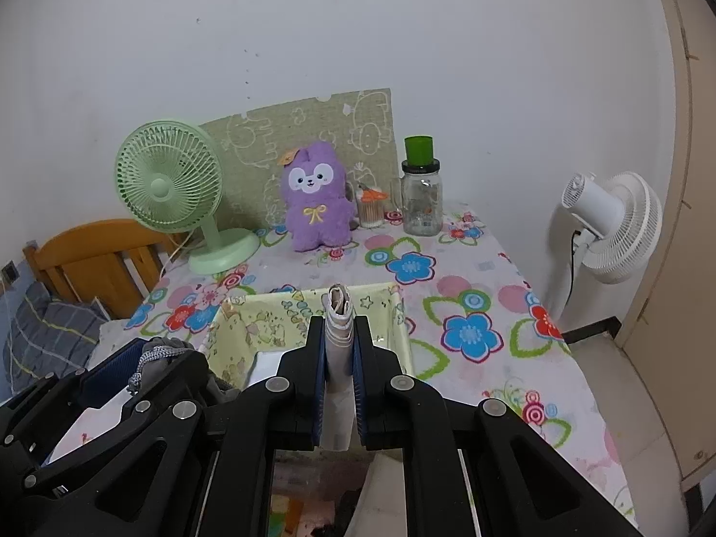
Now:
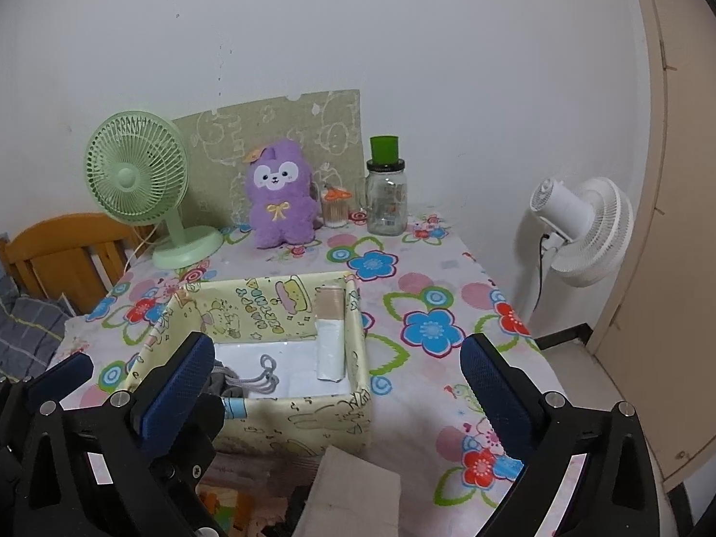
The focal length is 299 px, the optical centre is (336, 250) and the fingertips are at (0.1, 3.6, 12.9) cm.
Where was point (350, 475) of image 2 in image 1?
[397, 480]
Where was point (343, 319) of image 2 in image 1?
[389, 330]
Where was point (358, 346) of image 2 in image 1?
[407, 360]
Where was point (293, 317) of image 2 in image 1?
[338, 327]
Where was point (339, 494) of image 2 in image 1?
[386, 498]
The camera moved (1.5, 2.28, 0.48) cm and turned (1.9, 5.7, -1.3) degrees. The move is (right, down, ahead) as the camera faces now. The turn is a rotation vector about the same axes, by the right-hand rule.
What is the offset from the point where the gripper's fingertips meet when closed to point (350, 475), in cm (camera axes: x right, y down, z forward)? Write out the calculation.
In image 1: (397, 480)
Lens distortion: too large to triangulate
Depth by eye ≈ 16.8 cm
Right of the camera ≈ 1.0 cm
Down from the camera ≈ 16.0 cm
Offset = (right, down, depth) - fingertips = (1.0, 16.0, 16.8) - (0.1, 3.6, 12.9) = (0.9, 12.4, 3.9) cm
Between the fingers? no
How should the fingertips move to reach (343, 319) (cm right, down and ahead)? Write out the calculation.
In image 1: (389, 330)
Lens distortion: too large to triangulate
Depth by eye ≈ 28.0 cm
Right of the camera = (x - centre x) · depth / focal length = (343 - 336) · 28.0 / 299 = 0.7 cm
Down from the camera = (y - centre y) · depth / focal length = (319 - 250) · 28.0 / 299 = 6.5 cm
Offset = (right, down, depth) - fingertips = (0.7, 6.5, 28.0) - (0.1, 3.6, 12.9) = (0.6, 2.9, 15.1) cm
Between the fingers? no
